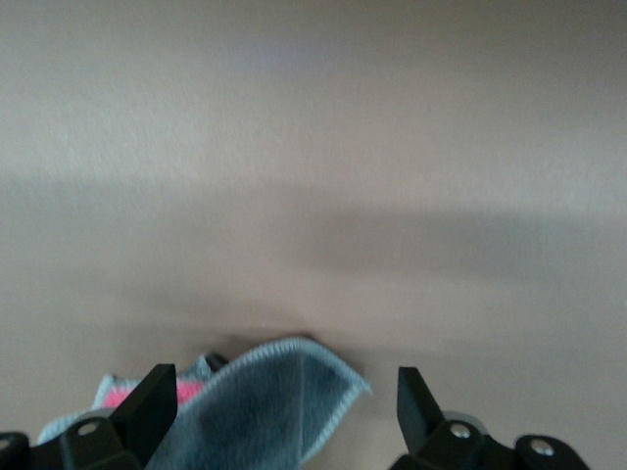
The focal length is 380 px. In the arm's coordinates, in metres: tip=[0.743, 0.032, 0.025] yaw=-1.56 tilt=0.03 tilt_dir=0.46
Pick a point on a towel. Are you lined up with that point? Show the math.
Towel: at (265, 412)
Spot straight below the gripper: (293, 356)
Error right in the image ≈ -0.013 m
Error up in the image ≈ -0.024 m
Image right, in the arm's axes = (cos(yaw), sin(yaw)) = (cos(-1.56), sin(-1.56)) = (0.011, -1.000)
Image up, in the arm's axes = (-sin(yaw), cos(yaw)) = (1.000, 0.011)
Move = error right · image right + error up · image up = -0.013 · (0.011, -1.000) + (-0.024) · (1.000, 0.011) = (-0.024, 0.013) m
Target = tip + move = (0.743, 0.032) + (-0.024, 0.013) = (0.719, 0.045) m
Distance to move = √((-0.024)² + 0.013²) = 0.027 m
Lined up (within 0.02 m)? 0.027 ≥ 0.02, so no
